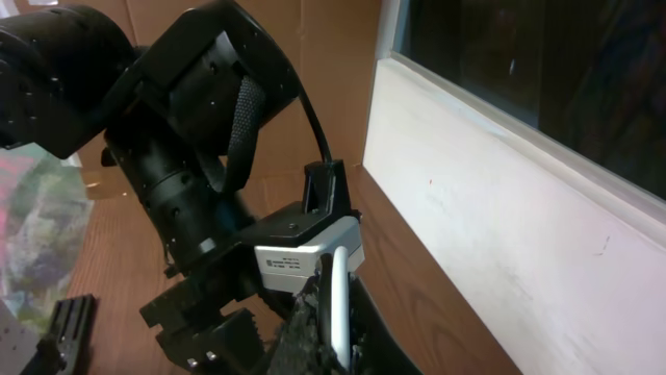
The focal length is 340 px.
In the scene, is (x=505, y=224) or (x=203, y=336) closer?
(x=203, y=336)

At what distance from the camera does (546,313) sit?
0.548 m

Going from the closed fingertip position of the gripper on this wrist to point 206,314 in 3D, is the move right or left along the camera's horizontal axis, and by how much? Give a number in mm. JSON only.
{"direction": "left", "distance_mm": 67}

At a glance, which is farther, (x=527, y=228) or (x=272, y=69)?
(x=527, y=228)

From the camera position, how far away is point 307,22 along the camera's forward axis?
86.6 centimetres

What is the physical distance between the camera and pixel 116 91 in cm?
18.4

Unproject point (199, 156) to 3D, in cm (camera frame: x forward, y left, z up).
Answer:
(20.5, 7.9, 1.8)

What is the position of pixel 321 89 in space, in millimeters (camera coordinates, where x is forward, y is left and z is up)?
(974, 25, 280)

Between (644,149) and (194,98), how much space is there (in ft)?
1.818

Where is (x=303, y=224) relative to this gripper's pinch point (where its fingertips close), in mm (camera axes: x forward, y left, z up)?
(75, 13, 16)

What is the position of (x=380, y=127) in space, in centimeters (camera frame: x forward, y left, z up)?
(102.3, -15.3, 17.7)

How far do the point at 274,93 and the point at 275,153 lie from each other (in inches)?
34.55

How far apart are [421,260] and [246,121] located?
0.726 metres

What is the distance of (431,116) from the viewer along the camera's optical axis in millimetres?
776

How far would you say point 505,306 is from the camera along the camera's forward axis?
2.074 ft

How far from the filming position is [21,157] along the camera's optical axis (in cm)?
83.9

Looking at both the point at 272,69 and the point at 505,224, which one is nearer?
the point at 272,69

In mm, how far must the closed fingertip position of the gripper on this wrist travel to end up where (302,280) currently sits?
75

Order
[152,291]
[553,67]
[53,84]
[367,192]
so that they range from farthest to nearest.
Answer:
[367,192], [152,291], [553,67], [53,84]

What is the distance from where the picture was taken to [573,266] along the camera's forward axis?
49.3 cm

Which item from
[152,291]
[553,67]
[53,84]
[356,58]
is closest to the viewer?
[53,84]

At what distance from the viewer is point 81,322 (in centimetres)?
61.7

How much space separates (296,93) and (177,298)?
0.430 ft

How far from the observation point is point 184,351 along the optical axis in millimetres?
192

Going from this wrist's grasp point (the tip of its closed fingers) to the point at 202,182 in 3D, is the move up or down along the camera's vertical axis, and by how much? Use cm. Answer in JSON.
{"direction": "up", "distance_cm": 3.7}

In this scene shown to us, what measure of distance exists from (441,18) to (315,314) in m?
0.870

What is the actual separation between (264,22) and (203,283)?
2.621 ft
